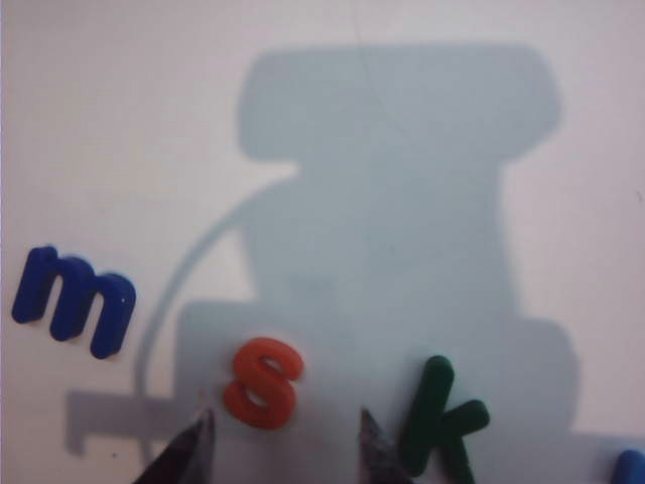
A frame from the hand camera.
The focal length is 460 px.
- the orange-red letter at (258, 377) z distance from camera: 12.4 centimetres.
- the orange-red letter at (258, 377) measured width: 1.6 centimetres.
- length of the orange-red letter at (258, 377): 2.4 centimetres.
